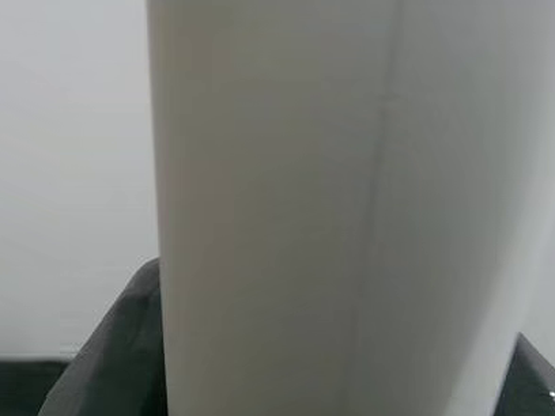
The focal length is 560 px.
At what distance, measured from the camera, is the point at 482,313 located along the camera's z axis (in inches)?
2.40

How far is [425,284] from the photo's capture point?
5.8 centimetres

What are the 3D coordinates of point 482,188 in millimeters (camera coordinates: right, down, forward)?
(20, -2, 55)

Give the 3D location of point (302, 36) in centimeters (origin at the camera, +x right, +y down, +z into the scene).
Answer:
(0.2, -1.5, 5.0)

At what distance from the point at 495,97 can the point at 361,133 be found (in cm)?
1.3

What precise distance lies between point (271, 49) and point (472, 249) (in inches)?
1.12

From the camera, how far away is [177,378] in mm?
57

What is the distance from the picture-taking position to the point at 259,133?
0.05 metres

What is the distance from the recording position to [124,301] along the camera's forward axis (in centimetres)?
7.3

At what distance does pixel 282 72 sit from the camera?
0.05 m

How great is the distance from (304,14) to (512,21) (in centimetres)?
1.8

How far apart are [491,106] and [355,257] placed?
1.9 centimetres

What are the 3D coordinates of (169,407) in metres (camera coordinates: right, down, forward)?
(-0.012, 0.022, 0.059)

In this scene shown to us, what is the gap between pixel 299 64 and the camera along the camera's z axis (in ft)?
0.17

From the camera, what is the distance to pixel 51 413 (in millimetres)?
58

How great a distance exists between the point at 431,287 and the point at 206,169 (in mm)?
26

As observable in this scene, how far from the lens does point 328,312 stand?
0.06 meters
